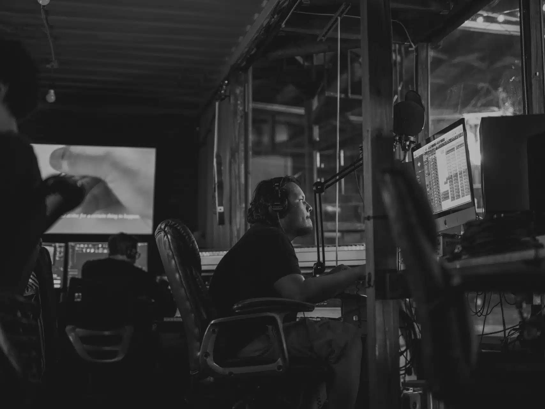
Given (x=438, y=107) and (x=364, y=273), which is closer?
(x=364, y=273)

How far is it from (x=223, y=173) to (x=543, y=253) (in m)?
4.82

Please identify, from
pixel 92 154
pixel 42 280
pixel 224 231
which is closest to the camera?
pixel 42 280

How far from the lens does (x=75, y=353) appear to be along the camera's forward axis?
4713 mm

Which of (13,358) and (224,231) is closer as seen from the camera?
(13,358)

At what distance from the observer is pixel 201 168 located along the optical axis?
738cm

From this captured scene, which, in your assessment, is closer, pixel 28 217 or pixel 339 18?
pixel 28 217

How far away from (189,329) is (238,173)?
3373 mm

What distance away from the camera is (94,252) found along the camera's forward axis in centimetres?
653

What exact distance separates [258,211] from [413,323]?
1.05 metres

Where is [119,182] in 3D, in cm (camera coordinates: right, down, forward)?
(-182, -26, 701)

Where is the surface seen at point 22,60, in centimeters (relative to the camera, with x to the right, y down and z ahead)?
(-75, -43, 177)

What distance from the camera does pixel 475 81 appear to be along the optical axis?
440 centimetres

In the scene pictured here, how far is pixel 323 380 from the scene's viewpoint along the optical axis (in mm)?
2330

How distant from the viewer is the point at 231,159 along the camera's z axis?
5773mm

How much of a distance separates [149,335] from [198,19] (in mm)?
2634

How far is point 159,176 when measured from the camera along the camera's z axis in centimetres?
739

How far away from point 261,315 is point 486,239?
0.87m

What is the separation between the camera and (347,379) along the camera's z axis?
2.38 meters

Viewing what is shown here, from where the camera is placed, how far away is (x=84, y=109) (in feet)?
23.5

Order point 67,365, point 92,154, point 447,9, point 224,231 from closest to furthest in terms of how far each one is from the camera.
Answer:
point 447,9, point 67,365, point 224,231, point 92,154

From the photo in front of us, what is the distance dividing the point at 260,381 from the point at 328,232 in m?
4.78

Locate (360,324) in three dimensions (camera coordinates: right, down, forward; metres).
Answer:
(0.45, 0.62, 3.01)
